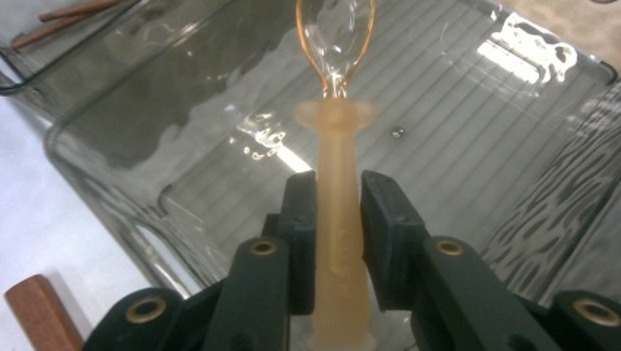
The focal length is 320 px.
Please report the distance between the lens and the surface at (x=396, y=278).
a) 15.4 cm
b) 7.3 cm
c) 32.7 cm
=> b) 7.3 cm
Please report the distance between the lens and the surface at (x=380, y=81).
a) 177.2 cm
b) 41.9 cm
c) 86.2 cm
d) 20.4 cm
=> d) 20.4 cm
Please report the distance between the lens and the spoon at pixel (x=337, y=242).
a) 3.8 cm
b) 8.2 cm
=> b) 8.2 cm
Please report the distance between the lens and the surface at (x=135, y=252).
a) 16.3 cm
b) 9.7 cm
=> b) 9.7 cm
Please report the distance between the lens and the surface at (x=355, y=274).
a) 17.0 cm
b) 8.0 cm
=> b) 8.0 cm
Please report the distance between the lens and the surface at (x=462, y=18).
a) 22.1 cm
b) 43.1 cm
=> a) 22.1 cm
